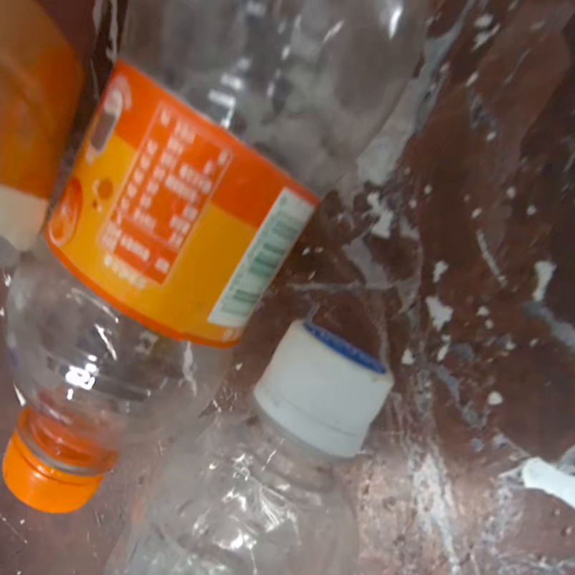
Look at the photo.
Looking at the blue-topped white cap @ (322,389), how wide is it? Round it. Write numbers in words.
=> Three centimetres
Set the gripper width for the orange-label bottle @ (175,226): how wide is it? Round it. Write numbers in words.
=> Five centimetres
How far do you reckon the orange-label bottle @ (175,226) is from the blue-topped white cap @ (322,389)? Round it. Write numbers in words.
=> Five centimetres
